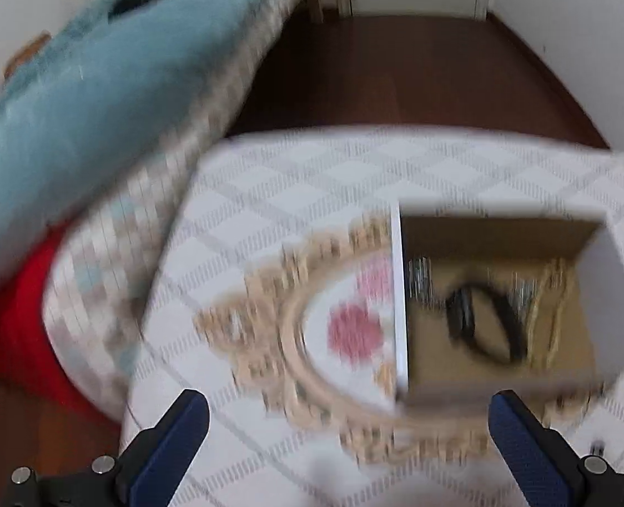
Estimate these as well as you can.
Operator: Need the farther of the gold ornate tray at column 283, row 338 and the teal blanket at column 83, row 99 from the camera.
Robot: teal blanket
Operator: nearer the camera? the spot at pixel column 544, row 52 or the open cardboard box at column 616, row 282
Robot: open cardboard box at column 616, row 282
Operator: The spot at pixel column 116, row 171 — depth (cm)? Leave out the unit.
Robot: 36.6
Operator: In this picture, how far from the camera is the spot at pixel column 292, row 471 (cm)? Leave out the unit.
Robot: 20.6
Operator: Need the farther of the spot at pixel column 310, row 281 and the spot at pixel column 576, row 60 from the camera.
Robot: spot at pixel column 576, row 60
